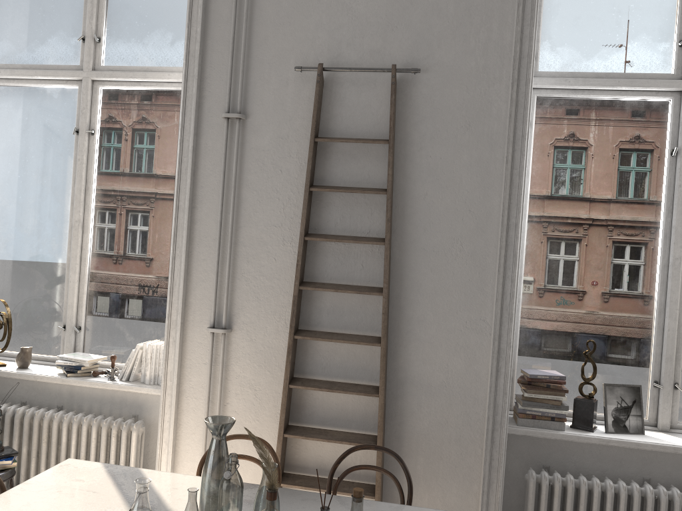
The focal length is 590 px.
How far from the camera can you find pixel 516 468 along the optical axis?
10.6 ft

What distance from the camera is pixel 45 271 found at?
397 cm

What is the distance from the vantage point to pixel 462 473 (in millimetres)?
3005

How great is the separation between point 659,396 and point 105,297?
11.2ft

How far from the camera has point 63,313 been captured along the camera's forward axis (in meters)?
3.92

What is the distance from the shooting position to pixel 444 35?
303 cm

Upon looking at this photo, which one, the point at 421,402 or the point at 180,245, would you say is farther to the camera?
the point at 180,245

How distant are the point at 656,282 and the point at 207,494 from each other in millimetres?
2656

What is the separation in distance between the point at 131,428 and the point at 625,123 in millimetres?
3348

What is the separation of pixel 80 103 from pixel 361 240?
7.37 ft

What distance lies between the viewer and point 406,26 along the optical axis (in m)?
3.06

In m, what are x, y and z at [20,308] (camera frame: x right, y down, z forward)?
(-2.17, 0.32, 4.00)

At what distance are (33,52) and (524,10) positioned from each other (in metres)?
3.17

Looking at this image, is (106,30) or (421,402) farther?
(106,30)

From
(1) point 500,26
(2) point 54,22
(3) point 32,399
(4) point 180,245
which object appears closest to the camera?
(1) point 500,26

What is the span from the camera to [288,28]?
3.17 metres

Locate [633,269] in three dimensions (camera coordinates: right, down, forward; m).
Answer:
(1.66, 0.05, 3.35)

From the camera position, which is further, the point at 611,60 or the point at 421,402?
the point at 611,60

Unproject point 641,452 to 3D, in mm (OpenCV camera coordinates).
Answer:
(1585, 1017, 3121)

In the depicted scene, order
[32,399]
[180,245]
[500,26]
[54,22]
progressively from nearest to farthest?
[500,26] → [180,245] → [32,399] → [54,22]

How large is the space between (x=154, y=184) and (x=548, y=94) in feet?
8.17

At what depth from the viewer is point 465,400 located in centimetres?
300

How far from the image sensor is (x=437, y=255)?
9.95ft
